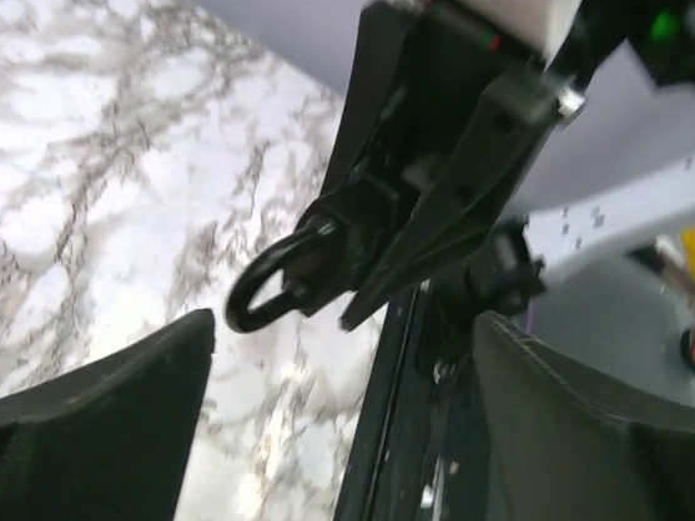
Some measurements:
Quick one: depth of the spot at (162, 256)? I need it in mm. I'd say 459 mm.
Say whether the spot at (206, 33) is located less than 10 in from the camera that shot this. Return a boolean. False
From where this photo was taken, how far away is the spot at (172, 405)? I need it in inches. The camera is 4.7 in from the spot at (172, 405).
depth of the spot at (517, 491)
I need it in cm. The camera is 10.7 cm from the spot at (517, 491).
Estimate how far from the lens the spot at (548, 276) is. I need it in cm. Maybe 45.6 cm.
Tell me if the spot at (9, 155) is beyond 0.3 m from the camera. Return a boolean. True
